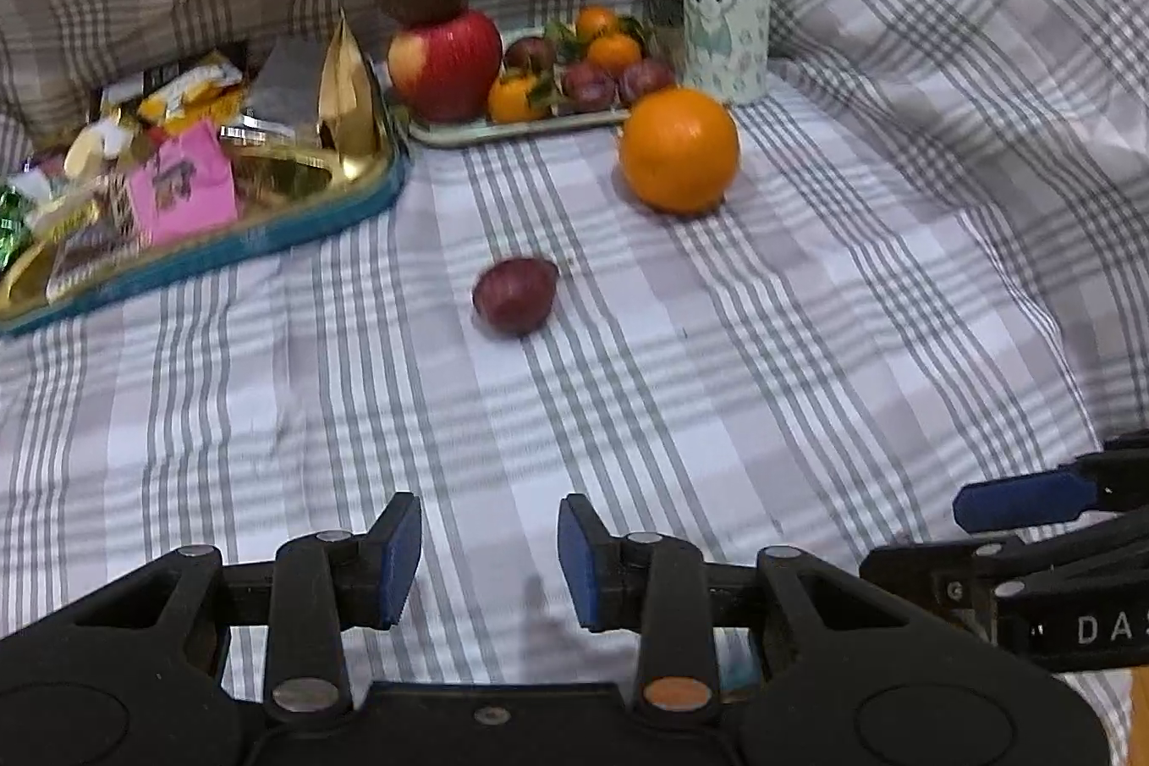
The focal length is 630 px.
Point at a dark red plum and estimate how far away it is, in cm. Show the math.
Location: (516, 294)
Endpoints: (472, 297), (556, 297)
Size in the image = 556 - 472 = 84 px
Physical size ≈ 3.9 cm
Distance from the camera = focal length * physical size / size in the image = 630 * 3.9 / 84 = 29.2 cm
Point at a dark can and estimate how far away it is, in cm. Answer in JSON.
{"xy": [662, 9], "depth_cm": 42.4}
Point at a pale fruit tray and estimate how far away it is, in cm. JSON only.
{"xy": [516, 128], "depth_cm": 38.3}
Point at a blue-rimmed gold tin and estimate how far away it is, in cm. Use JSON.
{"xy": [288, 234], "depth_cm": 34.0}
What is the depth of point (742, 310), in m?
0.303
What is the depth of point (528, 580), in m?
0.237
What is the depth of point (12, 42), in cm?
33.3
